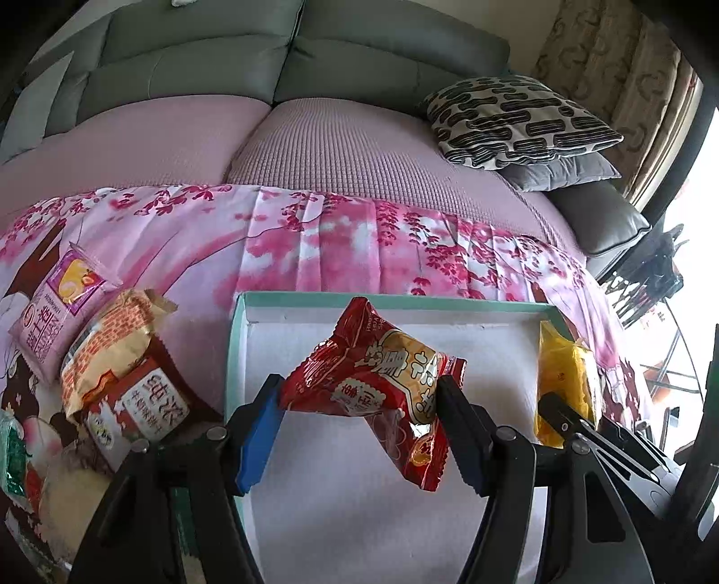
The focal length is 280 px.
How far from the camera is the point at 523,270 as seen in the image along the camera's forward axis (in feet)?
1.01

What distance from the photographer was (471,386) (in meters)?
0.19

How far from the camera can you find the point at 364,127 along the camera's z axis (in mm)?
448

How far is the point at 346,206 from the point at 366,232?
0.05 meters

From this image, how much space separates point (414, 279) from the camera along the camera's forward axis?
0.771 feet

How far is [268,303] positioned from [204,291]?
2.29 inches

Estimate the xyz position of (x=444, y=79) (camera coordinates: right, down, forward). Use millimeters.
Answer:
(272, -728, 614)

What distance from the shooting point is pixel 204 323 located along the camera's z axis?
0.537 ft

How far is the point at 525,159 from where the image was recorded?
16.30 inches

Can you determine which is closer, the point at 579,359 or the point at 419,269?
the point at 579,359

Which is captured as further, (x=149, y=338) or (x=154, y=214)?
(x=154, y=214)

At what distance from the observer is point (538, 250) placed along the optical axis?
360mm

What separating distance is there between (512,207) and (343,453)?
47.8cm

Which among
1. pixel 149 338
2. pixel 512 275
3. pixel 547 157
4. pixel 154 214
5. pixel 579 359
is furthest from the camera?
pixel 547 157

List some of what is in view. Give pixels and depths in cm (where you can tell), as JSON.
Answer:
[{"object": "orange-checked bag", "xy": [108, 351]}, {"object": "teal-rimmed tray", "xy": [233, 341], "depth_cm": 13.7}, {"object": "pink packet", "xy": [55, 309]}, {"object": "patterned cushion", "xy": [516, 116], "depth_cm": 37.0}, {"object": "sofa", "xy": [314, 148], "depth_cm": 35.6}, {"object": "brown-and-white packet", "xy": [143, 413], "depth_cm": 10.3}]

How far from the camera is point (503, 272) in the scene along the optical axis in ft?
0.95

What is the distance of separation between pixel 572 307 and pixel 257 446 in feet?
1.33

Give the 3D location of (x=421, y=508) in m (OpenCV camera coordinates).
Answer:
(0.037, 0.118, 0.129)
